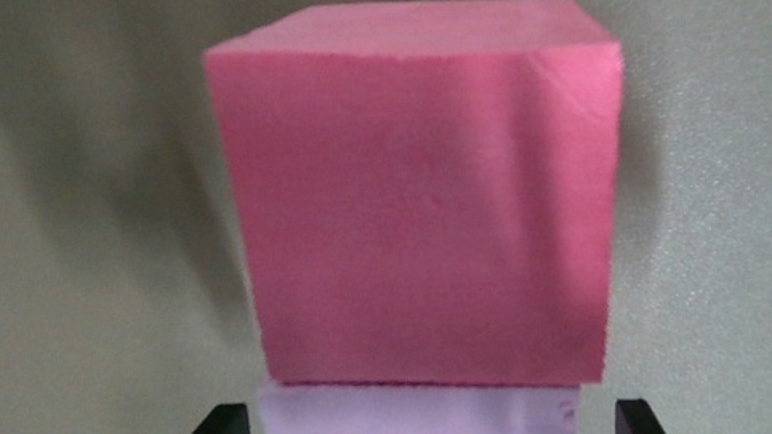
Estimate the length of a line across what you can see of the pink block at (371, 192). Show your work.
Physical size ~ 5.9 cm
Opposite edges: (234, 192), (612, 192)
Apparent size = 612 - 234 = 378 px
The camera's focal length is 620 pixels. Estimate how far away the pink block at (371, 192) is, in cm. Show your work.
Depth = focal length * physical size / apparent size = 620 * 5.9 / 378 = 9.7 cm
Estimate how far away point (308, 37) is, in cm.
10.2
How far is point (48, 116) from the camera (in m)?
0.16
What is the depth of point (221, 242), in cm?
16.8
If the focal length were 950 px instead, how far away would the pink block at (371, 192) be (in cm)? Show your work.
Depth = focal length * physical size / apparent size = 950 * 5.9 / 378 = 14.8 cm
